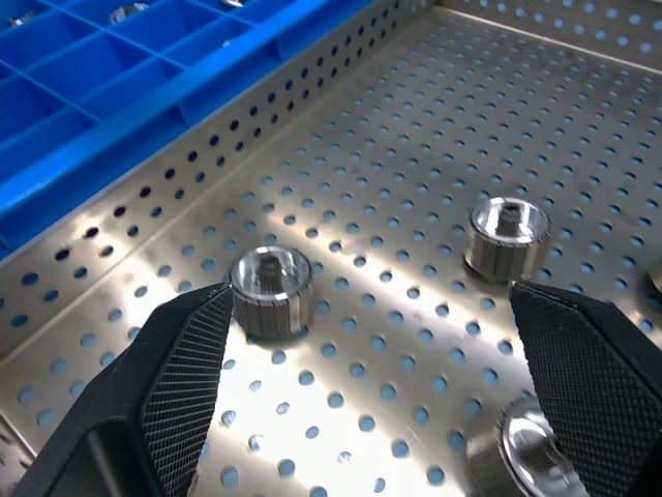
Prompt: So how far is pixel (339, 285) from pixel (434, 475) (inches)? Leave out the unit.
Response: 3.9

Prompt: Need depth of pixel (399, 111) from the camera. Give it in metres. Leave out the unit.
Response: 0.313

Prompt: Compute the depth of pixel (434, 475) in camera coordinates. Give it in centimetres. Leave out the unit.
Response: 16.3

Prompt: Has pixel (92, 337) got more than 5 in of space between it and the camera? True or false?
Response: True

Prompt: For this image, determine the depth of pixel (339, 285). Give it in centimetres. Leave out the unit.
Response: 22.3

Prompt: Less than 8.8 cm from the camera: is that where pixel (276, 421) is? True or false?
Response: False

